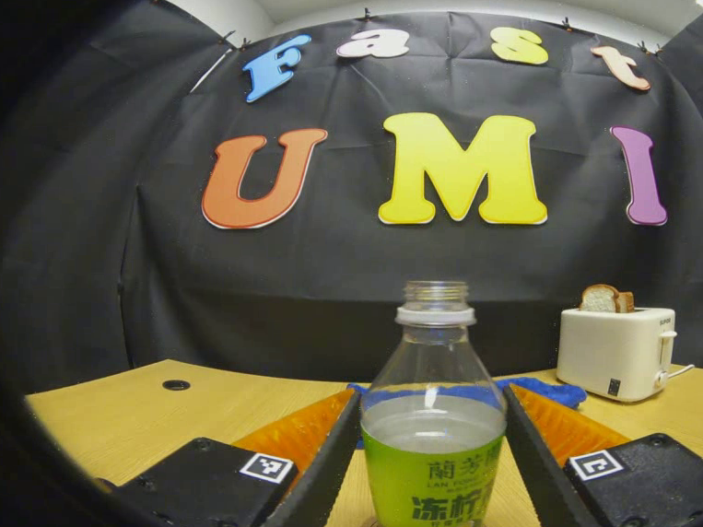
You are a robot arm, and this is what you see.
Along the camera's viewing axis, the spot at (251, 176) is 611 mm out.
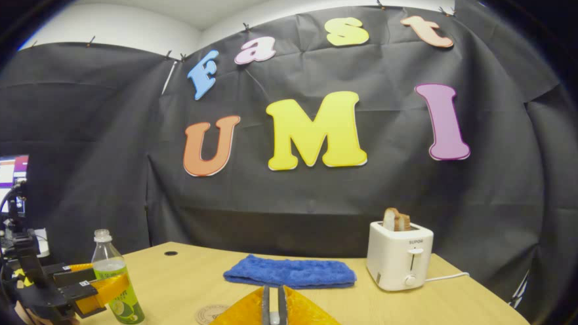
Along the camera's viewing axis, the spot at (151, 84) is 1140 mm out.
